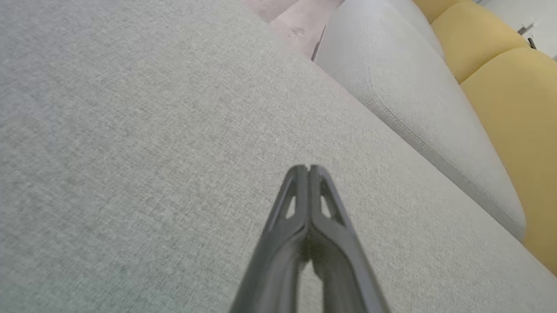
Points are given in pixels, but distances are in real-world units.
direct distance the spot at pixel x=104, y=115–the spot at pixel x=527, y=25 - 252 cm
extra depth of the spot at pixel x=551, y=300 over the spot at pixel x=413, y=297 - 16 cm
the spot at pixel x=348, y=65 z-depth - 76 cm
